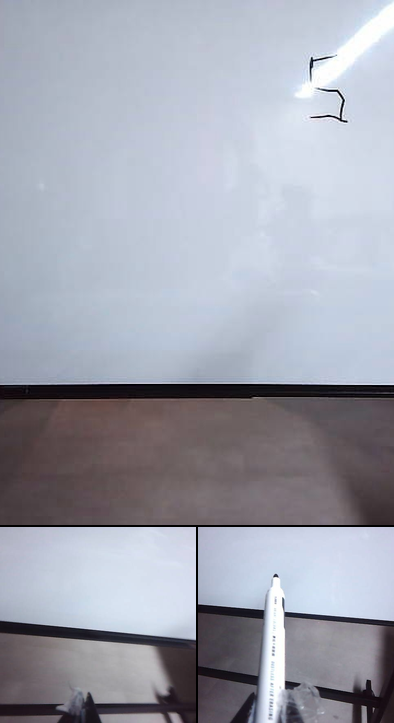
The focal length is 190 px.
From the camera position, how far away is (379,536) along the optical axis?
1.211 ft

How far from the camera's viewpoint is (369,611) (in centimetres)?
46.8

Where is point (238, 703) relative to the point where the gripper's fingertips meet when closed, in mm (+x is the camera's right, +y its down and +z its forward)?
(-324, 424, 989)

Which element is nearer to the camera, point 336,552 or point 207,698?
point 336,552

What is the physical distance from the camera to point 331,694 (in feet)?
2.323

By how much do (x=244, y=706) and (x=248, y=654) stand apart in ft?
4.352

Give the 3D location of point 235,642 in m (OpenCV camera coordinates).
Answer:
(-0.485, 0.136, 1.479)

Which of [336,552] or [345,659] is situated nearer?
[336,552]

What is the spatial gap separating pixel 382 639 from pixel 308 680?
2.094ft

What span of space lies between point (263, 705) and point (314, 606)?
0.424 m

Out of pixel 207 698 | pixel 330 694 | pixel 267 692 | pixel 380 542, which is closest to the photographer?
pixel 267 692

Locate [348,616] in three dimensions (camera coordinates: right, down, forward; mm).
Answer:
(137, -22, 490)

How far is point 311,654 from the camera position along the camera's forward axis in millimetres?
1327

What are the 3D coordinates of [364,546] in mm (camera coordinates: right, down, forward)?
(138, -161, 386)

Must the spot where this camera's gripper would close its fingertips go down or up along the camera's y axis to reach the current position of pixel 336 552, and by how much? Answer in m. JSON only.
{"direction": "up", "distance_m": 0.193}

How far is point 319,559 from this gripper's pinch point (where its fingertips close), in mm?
380

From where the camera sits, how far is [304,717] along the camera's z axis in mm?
83

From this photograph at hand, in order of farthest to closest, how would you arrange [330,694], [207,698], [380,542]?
1. [207,698]
2. [330,694]
3. [380,542]

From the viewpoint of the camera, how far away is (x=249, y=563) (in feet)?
1.534

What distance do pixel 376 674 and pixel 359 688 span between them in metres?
0.158

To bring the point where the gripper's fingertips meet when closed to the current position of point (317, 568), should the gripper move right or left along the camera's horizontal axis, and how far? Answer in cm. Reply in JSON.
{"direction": "right", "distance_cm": 6.3}

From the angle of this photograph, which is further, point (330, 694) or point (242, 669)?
point (242, 669)

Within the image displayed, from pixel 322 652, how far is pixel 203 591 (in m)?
0.958

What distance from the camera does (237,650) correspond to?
1398 millimetres

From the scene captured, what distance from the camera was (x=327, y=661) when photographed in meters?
1.259

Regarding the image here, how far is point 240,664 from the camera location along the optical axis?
50.75 inches

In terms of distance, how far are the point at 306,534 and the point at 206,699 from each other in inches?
44.36
